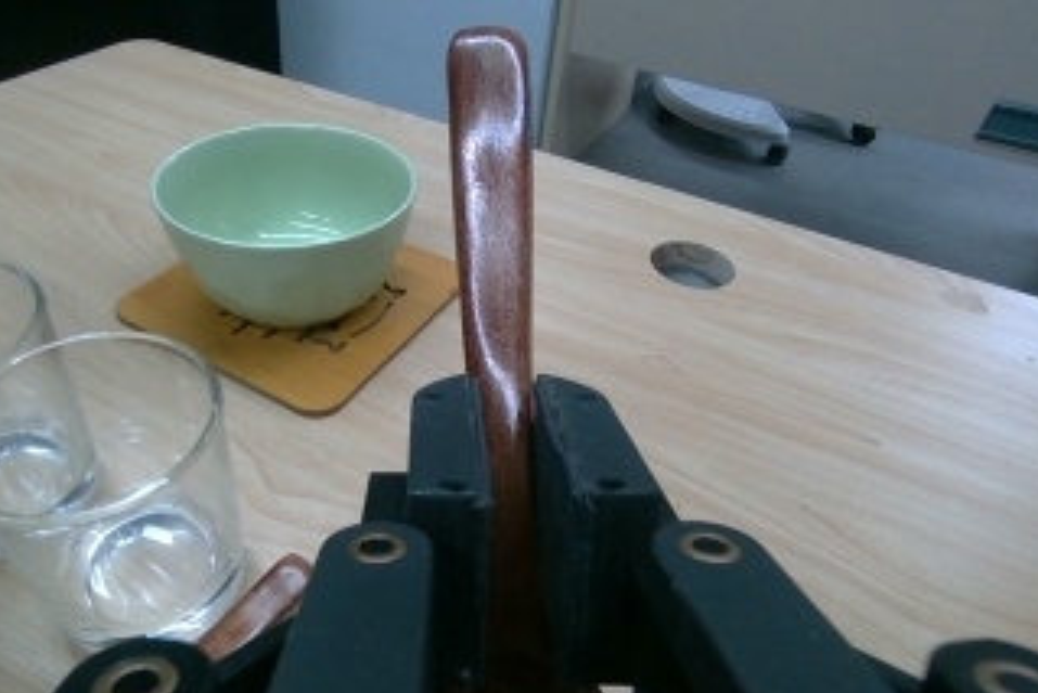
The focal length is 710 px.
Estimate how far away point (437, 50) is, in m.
1.632
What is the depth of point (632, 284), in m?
0.401
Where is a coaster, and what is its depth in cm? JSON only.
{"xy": [304, 366], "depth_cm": 33.2}
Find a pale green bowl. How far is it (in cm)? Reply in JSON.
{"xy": [281, 196], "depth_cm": 38.2}
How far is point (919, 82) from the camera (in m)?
1.210
